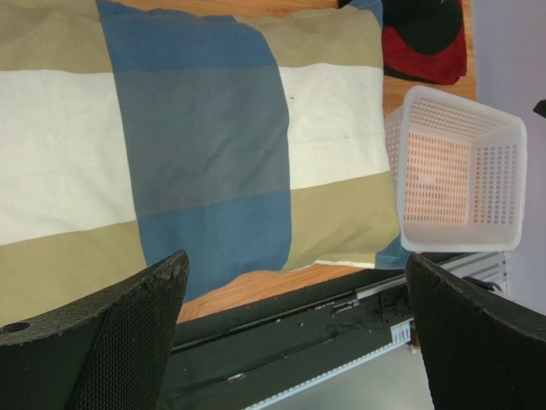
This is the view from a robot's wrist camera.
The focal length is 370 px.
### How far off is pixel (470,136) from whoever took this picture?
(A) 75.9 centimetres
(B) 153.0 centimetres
A

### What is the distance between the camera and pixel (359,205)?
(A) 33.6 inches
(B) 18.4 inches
B

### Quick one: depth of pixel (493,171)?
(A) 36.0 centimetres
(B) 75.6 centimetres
B

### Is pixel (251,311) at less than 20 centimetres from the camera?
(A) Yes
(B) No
B

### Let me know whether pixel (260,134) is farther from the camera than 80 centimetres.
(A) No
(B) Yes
A

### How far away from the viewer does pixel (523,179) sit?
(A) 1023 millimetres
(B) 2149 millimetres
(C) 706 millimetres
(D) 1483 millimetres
C

